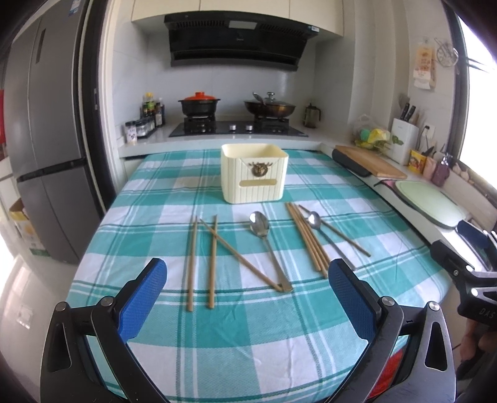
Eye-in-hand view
**Question:** Looking at the cream ribbed utensil box, how wide is it in centimetres? Reply in plain English.
**Answer:** Looks like 15.9 centimeters.

**Question:** What is the Euclidean distance between the cream ribbed utensil box at 252,170 and the teal-and-white checked cloth at 266,344 in centimetres? Reply in plain English.
**Answer:** Roughly 35.6 centimeters in a straight line.

**Question:** As seen in the photo, which lies farther from the camera: the cream ribbed utensil box or the teal-and-white checked cloth? Reply in plain English.
**Answer:** The cream ribbed utensil box, it's more distant.

